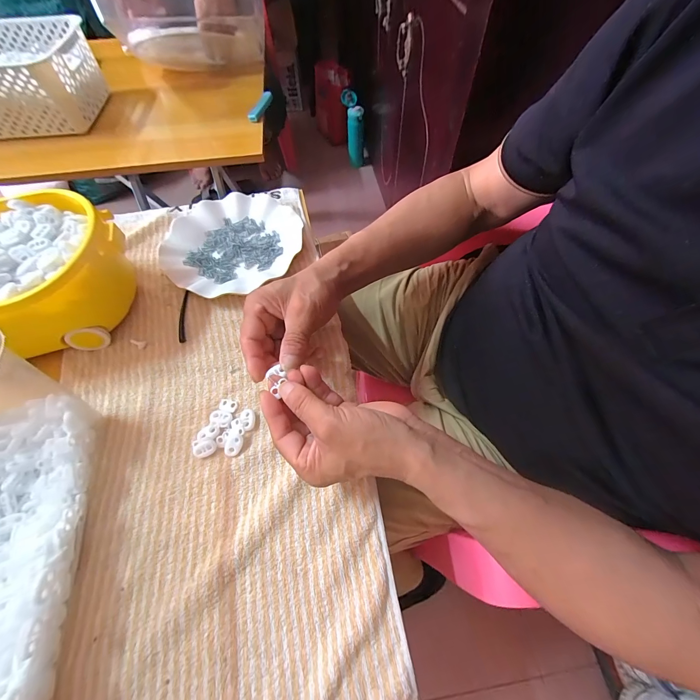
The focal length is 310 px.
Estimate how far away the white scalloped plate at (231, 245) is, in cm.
43.5
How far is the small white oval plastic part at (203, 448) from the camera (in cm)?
31.0
